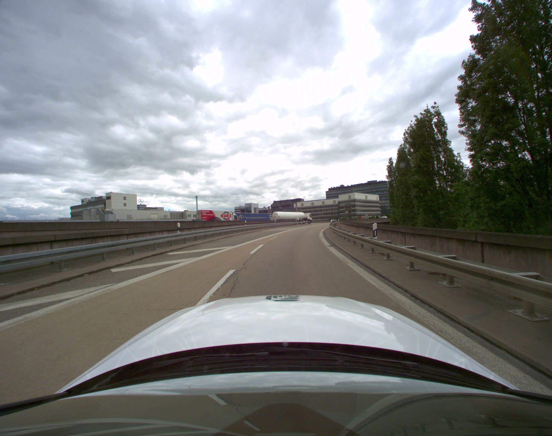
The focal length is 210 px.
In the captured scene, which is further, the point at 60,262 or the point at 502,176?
the point at 502,176

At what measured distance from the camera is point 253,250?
1002 cm

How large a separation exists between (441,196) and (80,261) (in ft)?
80.8

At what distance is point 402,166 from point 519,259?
33.0 metres

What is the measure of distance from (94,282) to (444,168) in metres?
25.4

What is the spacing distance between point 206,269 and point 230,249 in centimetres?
431

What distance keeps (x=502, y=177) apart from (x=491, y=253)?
801 cm

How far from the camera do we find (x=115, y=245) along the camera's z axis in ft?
24.4

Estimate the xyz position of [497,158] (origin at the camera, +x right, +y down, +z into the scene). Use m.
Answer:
(9.66, -2.54, 9.16)

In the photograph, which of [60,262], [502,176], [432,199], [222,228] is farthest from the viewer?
[432,199]

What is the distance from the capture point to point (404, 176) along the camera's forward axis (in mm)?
32261

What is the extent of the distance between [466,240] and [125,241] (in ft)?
34.8

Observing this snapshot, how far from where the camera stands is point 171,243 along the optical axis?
40.9 feet

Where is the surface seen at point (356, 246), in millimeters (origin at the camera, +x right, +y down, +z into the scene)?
(3727, 1421, 10045)

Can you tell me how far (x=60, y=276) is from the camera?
17.2ft

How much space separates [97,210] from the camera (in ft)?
239

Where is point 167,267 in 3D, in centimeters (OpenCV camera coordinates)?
(-362, 160, 664)

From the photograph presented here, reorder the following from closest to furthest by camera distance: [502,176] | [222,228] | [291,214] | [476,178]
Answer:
1. [502,176]
2. [476,178]
3. [222,228]
4. [291,214]

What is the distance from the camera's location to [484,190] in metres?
10.3

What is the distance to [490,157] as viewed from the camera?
922 centimetres

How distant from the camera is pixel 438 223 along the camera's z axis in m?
20.6

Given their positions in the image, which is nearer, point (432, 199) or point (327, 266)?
point (327, 266)
